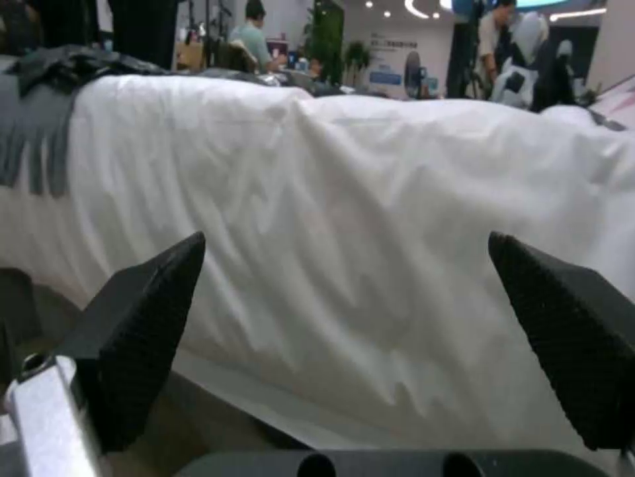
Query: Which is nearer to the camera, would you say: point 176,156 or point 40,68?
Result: Point 176,156.
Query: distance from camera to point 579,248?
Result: Roughly 242 millimetres.
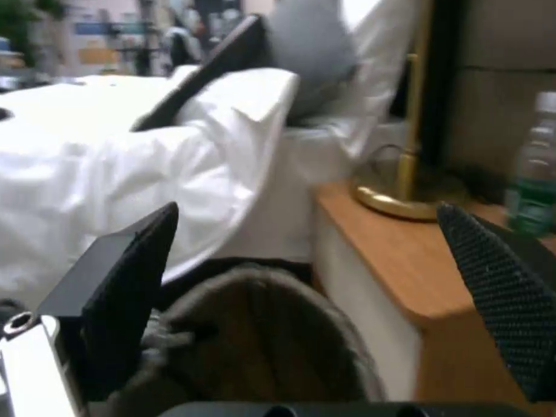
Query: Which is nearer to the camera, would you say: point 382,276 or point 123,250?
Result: Point 123,250.
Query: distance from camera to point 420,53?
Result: Roughly 489 millimetres.
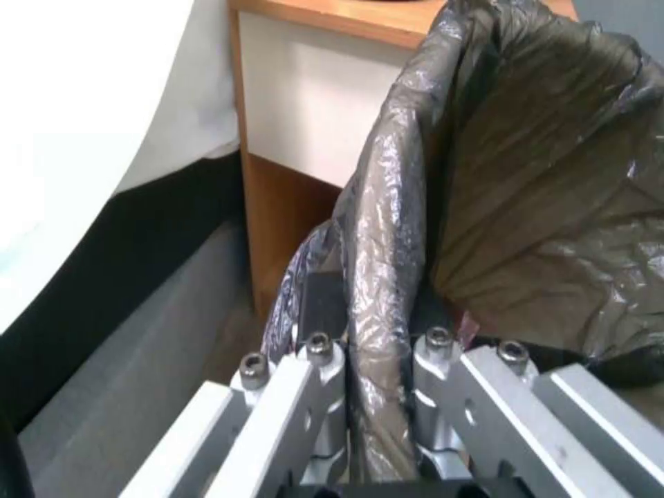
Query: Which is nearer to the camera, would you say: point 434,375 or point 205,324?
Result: Point 434,375.
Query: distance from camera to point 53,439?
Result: Roughly 361 millimetres.
